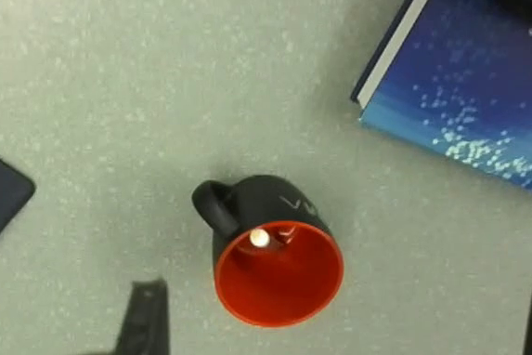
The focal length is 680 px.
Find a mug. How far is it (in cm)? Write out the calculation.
Pixel: (287, 252)
Opposite edges: (253, 175), (292, 325)
Apparent size = √((292 − 253)² + (325 − 175)²) = 155 px
True size ≈ 11.1 cm
Distance from the camera = focal length × true size / apparent size = 680 × 11.1 / 155 = 48.7 cm
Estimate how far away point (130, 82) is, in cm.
47.1
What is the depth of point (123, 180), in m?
0.509
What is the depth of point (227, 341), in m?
0.599
